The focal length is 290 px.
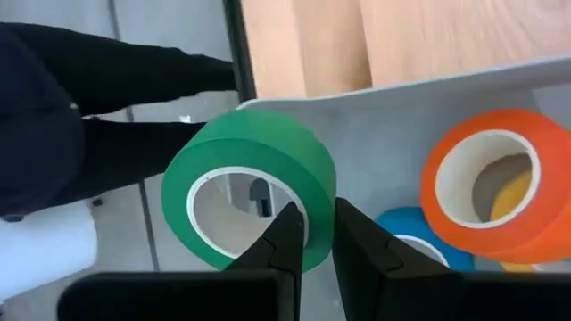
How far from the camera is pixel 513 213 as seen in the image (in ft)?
0.36

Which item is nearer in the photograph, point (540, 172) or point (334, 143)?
point (540, 172)

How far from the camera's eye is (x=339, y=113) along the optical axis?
0.20m

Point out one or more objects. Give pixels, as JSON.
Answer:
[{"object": "green tape roll", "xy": [250, 201]}, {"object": "grey bin", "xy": [392, 106]}]

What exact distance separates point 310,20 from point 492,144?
0.14 meters

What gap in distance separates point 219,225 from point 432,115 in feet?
0.43

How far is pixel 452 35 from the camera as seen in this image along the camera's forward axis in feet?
0.51

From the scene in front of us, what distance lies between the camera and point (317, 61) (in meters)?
0.20

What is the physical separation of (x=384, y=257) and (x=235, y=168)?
0.170 feet

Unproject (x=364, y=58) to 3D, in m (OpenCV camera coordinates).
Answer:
(0.049, -0.066, 0.183)

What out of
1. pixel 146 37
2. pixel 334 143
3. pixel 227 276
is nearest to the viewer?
pixel 227 276

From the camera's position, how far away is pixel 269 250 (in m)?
0.07

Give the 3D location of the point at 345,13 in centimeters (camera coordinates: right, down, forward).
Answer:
(3.8, -9.6, 18.6)

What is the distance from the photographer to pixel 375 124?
18.4cm

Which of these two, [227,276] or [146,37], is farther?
[146,37]

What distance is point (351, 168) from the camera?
7.75 inches

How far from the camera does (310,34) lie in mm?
201

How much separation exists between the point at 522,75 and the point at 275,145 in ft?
0.36
